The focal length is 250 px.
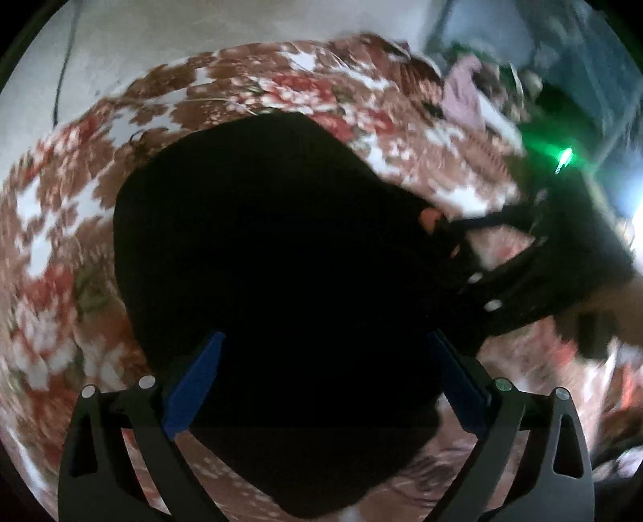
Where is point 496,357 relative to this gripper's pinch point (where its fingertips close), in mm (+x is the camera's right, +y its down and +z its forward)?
(203, 75, 97)

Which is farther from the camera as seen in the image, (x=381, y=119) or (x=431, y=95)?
(x=431, y=95)

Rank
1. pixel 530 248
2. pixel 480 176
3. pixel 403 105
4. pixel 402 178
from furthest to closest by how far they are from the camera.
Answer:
pixel 403 105
pixel 480 176
pixel 402 178
pixel 530 248

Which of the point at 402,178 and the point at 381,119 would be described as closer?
the point at 402,178

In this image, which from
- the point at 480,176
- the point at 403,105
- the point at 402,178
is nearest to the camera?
the point at 402,178

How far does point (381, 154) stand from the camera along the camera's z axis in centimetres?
39.9

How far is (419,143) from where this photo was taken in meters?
0.45

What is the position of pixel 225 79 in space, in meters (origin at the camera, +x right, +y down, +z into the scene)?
(-0.228, -0.420, 0.410)

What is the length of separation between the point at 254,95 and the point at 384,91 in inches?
14.62

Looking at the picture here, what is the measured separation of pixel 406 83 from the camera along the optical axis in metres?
0.62

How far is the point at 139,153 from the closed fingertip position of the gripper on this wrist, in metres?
0.43

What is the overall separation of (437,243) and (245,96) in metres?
0.47

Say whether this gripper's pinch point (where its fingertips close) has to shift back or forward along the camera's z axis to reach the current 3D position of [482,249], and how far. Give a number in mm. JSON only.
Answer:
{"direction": "forward", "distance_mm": 182}

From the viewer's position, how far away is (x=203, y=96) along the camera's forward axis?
38.3 cm

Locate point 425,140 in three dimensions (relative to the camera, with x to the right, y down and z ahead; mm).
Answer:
(223, -278, 473)

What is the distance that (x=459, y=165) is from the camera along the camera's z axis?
45.2 cm

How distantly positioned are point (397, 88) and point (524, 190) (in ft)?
1.55

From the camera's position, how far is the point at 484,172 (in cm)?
47.6

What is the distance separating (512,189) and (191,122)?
0.73m

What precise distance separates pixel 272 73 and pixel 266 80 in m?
0.04

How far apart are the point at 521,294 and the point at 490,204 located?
0.39 m

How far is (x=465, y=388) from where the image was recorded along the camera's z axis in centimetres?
7.2

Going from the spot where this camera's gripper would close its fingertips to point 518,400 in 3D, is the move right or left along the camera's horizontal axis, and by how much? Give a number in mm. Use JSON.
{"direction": "right", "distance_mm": 64}

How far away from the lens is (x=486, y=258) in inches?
11.98

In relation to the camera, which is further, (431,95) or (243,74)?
(431,95)

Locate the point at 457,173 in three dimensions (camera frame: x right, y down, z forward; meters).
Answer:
(0.266, -0.186, 0.429)

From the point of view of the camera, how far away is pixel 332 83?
0.51 m
